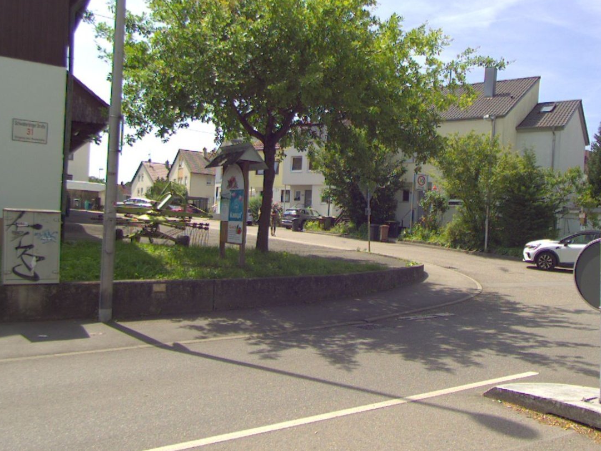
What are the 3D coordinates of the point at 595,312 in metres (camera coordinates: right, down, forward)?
(2.41, 0.68, 4.37)

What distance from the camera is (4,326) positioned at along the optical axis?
7.39 metres

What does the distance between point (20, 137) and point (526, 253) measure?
56.1 ft

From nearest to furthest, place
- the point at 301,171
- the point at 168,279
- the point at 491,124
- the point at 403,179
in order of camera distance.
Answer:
the point at 168,279, the point at 491,124, the point at 403,179, the point at 301,171

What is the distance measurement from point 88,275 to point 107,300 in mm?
557

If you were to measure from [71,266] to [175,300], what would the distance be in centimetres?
169

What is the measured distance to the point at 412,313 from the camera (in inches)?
393

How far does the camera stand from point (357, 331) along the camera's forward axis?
828 cm

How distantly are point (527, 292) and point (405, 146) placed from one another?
15.2 ft

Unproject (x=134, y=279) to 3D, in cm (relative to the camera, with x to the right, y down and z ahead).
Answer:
(-259, 81, 864)

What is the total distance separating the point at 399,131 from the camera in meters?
12.2

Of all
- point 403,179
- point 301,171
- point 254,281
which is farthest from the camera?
point 301,171

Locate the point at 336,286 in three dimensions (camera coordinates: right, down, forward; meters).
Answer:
(0.74, 1.22, 11.29)

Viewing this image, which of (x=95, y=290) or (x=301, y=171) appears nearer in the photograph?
(x=95, y=290)

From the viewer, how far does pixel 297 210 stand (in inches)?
1672

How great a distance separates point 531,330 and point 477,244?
17.9 m

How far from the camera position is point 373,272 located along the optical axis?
1252 centimetres

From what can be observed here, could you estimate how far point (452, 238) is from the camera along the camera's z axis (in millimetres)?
27076

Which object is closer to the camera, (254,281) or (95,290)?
(95,290)

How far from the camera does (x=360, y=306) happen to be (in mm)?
10210

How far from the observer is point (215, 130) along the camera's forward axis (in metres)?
14.5

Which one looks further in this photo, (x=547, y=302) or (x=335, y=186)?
(x=335, y=186)

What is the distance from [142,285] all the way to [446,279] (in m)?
8.83
